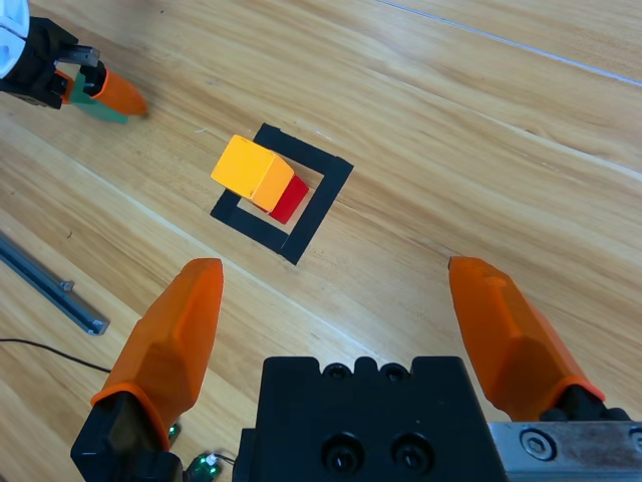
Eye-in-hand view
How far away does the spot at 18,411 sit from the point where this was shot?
0.395 metres
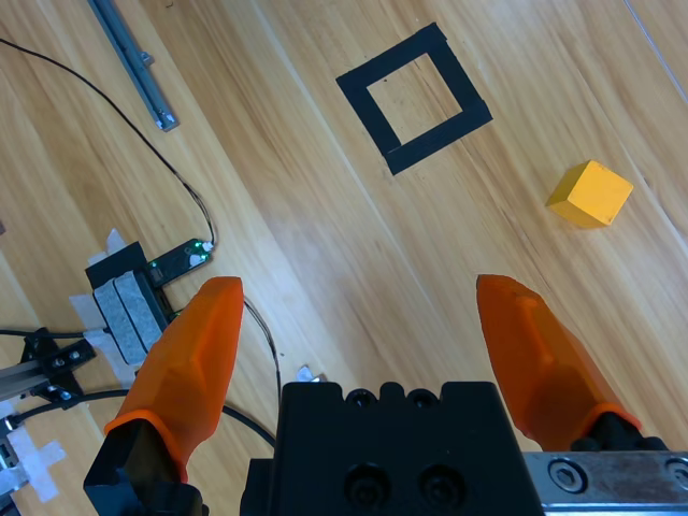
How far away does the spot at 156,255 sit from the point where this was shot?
0.377 metres
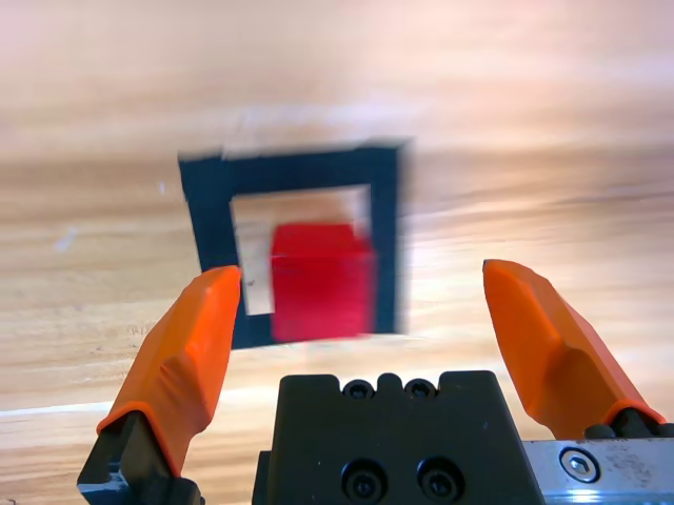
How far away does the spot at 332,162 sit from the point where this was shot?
0.192 metres
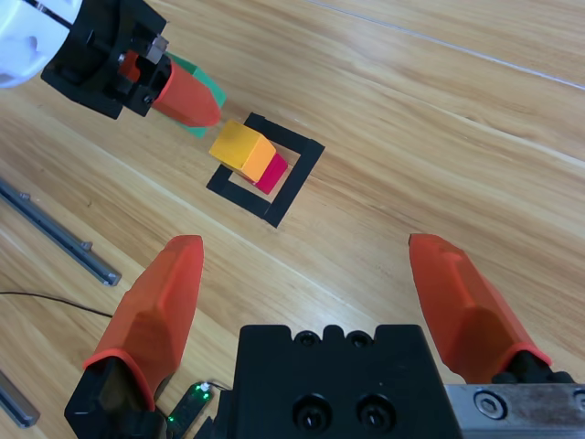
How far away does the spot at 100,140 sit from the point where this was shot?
0.474 metres
